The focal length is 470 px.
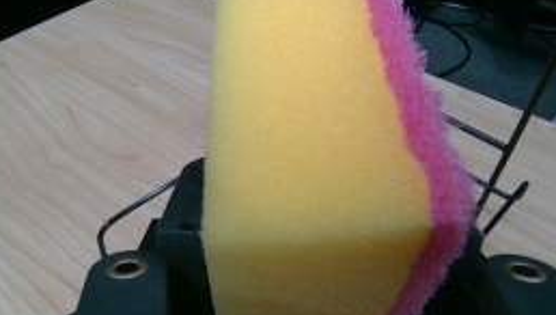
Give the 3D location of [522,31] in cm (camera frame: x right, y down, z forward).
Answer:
(72.2, -37.2, 142.8)

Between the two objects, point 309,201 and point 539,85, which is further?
point 539,85

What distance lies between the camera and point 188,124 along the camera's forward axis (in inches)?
15.01

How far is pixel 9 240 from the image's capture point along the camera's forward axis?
11.69 inches

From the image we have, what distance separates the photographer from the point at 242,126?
5.2 centimetres

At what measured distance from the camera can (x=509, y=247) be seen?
29.4cm

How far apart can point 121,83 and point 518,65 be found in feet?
5.056

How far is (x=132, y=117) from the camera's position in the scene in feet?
1.270

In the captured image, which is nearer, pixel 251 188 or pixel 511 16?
pixel 251 188

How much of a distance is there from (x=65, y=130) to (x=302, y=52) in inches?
14.27

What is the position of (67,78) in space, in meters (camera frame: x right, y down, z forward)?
(-0.195, -0.073, 0.429)

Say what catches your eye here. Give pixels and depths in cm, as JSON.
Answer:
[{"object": "sponge", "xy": [322, 169], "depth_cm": 4.8}]

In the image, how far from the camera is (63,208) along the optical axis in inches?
12.45

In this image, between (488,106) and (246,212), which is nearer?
(246,212)

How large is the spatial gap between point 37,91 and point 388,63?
428 mm

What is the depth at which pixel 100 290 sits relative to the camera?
6.8cm

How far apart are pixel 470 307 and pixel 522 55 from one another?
1.813 meters

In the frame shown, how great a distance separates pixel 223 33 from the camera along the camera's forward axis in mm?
63
